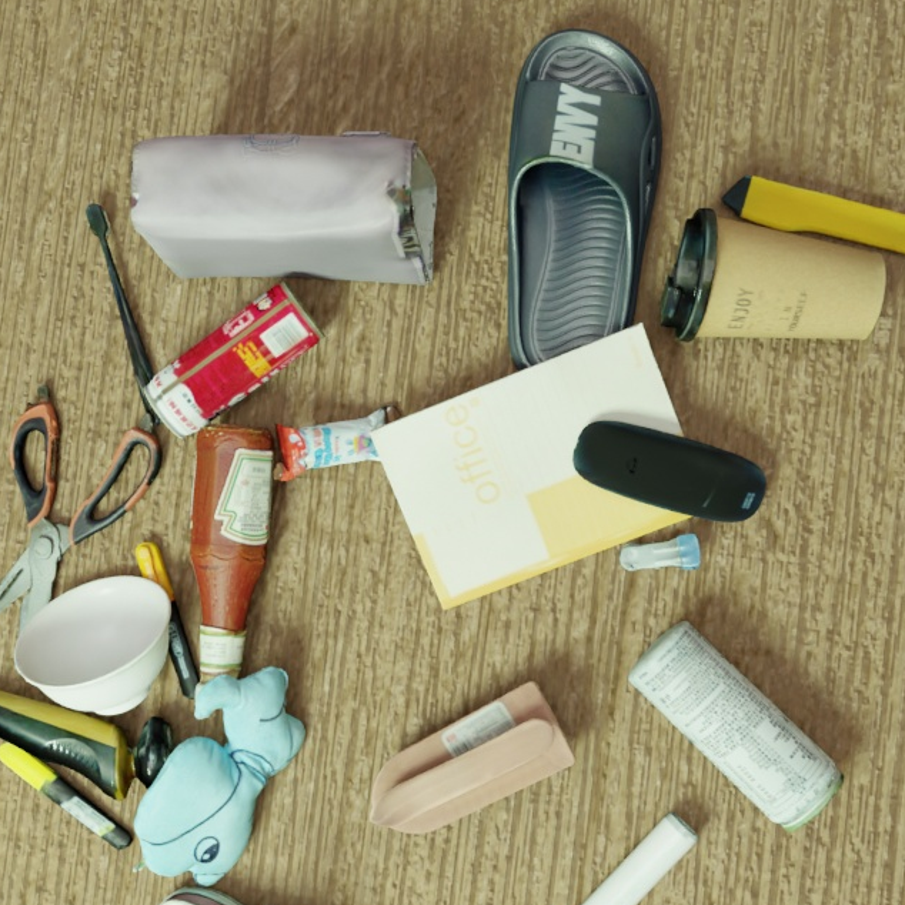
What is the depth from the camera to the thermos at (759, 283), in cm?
90.2
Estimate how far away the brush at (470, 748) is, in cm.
91.4
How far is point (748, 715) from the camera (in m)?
0.862
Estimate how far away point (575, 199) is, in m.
0.889
